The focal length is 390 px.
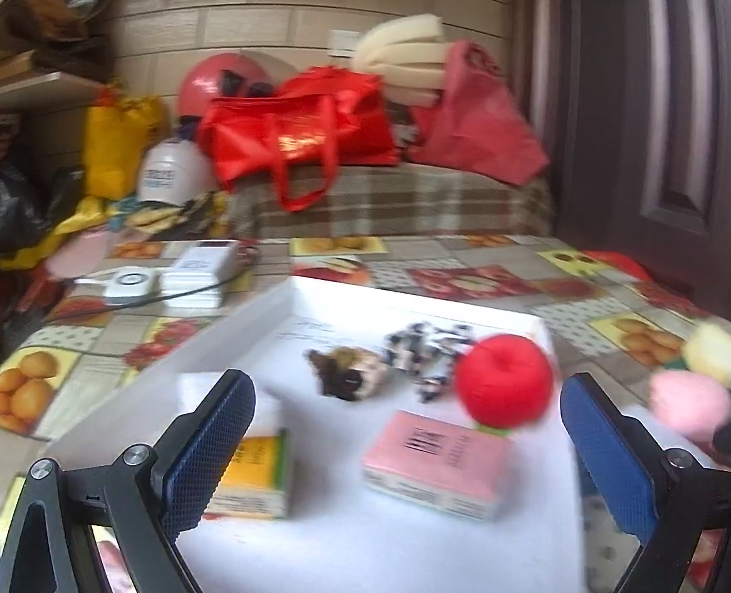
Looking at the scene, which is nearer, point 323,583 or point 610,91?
point 323,583

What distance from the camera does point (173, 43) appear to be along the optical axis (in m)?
0.834

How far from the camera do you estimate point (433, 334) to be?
0.296 metres

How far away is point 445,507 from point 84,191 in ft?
3.198

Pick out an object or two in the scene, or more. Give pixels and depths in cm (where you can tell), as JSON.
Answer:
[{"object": "cable", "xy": [179, 294]}, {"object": "door", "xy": [726, 114]}, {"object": "white tray", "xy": [262, 314], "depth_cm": 34.5}, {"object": "yellow-green pack", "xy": [252, 475], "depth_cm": 16.6}, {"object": "red plush apple", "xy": [503, 387], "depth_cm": 22.4}, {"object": "pink tissue pack", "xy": [437, 463], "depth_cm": 18.0}]

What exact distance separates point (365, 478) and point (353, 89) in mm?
740

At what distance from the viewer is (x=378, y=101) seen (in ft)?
2.472

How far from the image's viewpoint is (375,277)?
0.516m

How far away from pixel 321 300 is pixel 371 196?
1.510ft

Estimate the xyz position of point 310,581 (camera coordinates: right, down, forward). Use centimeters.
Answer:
(-2.9, 12.9, 13.9)

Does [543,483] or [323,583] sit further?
[543,483]

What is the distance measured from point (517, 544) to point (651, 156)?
950mm

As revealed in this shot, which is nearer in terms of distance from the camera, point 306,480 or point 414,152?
point 306,480

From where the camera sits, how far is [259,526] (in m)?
0.166

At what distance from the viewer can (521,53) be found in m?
0.860

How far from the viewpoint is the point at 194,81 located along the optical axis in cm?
73.2

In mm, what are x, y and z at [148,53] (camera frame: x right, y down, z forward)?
(-654, -681, 826)

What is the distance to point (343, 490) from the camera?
194 millimetres
